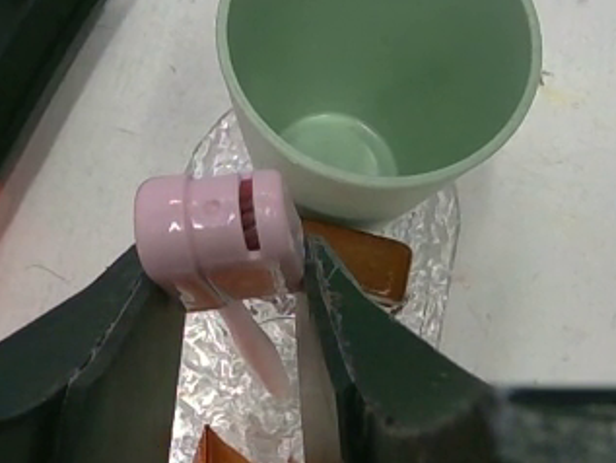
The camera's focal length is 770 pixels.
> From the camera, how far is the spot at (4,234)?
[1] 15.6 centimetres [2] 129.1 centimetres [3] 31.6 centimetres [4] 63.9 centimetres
3
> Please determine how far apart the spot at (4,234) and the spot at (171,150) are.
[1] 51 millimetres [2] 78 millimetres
2
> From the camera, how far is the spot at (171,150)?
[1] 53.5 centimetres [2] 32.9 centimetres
2
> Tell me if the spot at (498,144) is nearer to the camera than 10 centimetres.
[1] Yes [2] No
2
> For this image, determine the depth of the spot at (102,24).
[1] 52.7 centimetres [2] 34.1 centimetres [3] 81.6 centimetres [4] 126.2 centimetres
2
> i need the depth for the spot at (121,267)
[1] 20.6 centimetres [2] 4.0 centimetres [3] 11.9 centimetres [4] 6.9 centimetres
3
